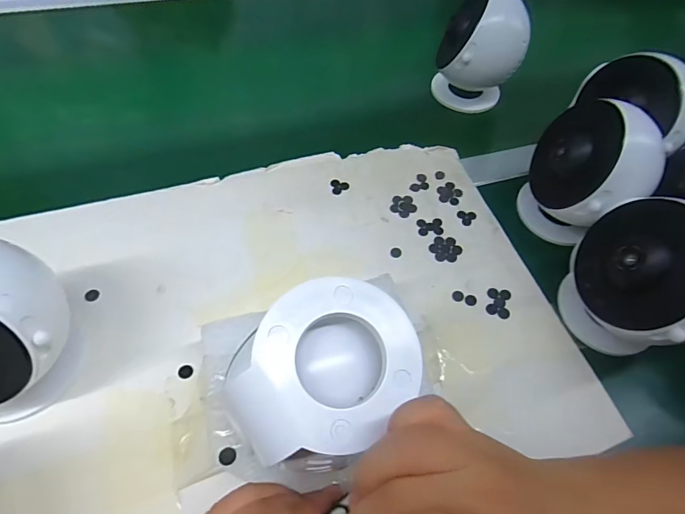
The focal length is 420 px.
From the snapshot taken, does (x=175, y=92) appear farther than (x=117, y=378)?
Yes

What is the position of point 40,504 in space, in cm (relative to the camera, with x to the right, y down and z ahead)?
(-18.8, 15.6, 28.9)

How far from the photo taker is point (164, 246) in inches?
15.43

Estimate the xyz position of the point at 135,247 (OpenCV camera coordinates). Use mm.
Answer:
(-178, -8, 391)

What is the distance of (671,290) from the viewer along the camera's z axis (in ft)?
0.88

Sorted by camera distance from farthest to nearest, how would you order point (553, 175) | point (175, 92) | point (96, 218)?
point (175, 92), point (96, 218), point (553, 175)

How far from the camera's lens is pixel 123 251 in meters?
0.39

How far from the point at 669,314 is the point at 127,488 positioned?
1.246ft

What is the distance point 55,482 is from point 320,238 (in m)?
0.26

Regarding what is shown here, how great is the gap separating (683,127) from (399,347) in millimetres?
352

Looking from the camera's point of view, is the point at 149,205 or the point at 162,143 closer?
the point at 149,205

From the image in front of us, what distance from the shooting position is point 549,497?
0.591 ft

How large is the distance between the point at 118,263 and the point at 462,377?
0.997 ft

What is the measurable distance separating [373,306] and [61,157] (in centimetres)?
119.8

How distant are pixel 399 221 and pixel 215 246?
17.3cm

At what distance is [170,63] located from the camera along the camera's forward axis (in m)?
1.15

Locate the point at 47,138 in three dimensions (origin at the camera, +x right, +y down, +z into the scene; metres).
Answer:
(-0.712, -0.290, 1.117)

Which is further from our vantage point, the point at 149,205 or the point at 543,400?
the point at 149,205

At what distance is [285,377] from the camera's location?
0.671 ft

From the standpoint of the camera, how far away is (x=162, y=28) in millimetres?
1094

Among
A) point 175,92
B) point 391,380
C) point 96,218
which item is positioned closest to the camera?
point 391,380

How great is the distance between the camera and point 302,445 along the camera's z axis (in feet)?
0.65

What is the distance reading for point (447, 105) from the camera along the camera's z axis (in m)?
0.53
